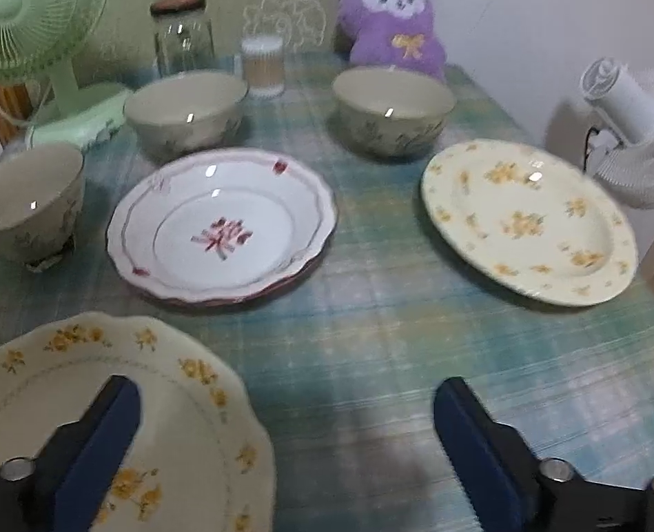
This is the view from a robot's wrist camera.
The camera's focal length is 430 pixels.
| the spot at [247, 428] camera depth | 19.9 cm. |
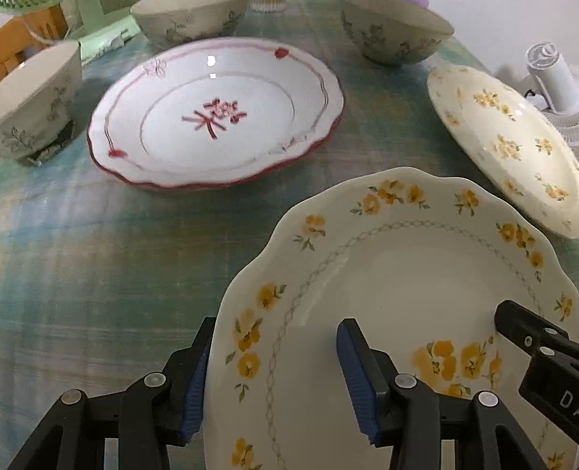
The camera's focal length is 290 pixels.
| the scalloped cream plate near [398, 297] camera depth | 13.4 cm. |
